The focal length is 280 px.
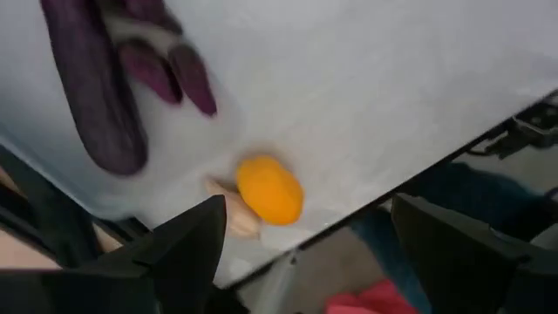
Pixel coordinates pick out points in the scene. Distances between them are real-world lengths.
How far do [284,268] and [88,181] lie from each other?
229 millimetres

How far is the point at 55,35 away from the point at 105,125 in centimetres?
6.2

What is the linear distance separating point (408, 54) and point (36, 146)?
1.120ft

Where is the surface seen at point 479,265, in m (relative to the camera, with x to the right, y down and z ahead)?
(0.046, 0.025, 0.065)

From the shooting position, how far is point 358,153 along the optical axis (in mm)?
317

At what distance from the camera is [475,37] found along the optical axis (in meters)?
0.28

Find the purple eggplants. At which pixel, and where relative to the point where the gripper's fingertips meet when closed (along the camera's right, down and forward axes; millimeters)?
[88,97], offset (-143, -62, 83)

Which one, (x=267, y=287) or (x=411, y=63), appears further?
(x=267, y=287)

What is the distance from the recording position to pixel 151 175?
10.61 inches

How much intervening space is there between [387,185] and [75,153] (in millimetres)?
330

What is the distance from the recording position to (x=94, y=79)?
7.28 inches

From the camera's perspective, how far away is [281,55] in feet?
0.81

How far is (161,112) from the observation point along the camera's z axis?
0.24 metres

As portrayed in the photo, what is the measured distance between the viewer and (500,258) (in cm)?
6.0

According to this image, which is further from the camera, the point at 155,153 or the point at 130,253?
the point at 155,153

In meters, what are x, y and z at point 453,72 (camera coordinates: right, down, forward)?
(0.183, -0.092, 0.297)

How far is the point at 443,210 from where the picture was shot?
88mm
